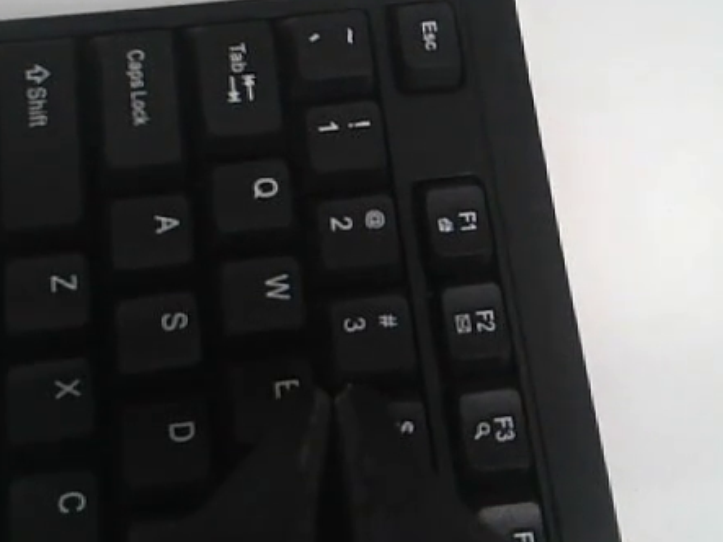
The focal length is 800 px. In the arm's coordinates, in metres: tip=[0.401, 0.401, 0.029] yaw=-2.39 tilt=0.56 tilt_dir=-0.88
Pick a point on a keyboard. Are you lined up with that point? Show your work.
Keyboard: at (102, 237)
Where the gripper would land: (323, 481)
Offset right in the picture ≈ -0.041 m
Offset up in the picture ≈ 0.042 m
Picture right, in the arm's axes = (cos(yaw), sin(yaw)) = (cos(-2.39), sin(-2.39)) = (-0.731, -0.683)
Picture up, in the arm's axes = (-sin(yaw), cos(yaw)) = (0.683, -0.731)
Move = offset right × picture right + offset up × picture up = -0.041 × (-0.731, -0.683) + 0.042 × (0.683, -0.731) = (0.059, -0.003) m
Goal = tip + move = (0.401, 0.401) + (0.059, -0.003) = (0.460, 0.398) m
Length of the move = √(0.059² + (-0.003)²) = 0.059 m
Lined up (within 0.02 m)? 0.059 ≥ 0.02, so no
